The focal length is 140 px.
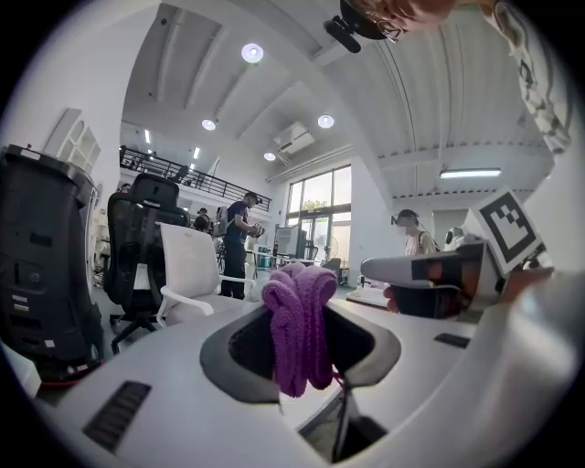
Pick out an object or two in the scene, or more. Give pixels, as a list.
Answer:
- cloth (301, 321)

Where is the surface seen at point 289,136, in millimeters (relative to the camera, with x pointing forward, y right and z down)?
(4489, -188, -3555)

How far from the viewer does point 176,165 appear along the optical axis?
403.5cm

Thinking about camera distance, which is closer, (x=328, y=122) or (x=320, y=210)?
(x=328, y=122)

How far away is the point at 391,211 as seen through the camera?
3.48 meters

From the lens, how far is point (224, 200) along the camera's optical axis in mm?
5420

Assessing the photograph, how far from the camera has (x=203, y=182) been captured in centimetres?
485.2

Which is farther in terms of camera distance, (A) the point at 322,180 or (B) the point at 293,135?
(A) the point at 322,180

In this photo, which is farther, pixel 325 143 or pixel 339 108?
pixel 325 143

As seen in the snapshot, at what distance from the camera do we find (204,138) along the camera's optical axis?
4516 mm

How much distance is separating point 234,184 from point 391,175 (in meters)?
6.05

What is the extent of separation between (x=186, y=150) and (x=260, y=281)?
5882 mm

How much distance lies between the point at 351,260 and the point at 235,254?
363.4 cm

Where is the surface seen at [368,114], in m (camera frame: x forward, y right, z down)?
(1.281, 0.925, -1.476)

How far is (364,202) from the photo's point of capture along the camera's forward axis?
13.408ft

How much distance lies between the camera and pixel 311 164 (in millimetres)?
5241

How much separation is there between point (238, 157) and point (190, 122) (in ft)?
8.54

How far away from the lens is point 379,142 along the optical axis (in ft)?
5.54
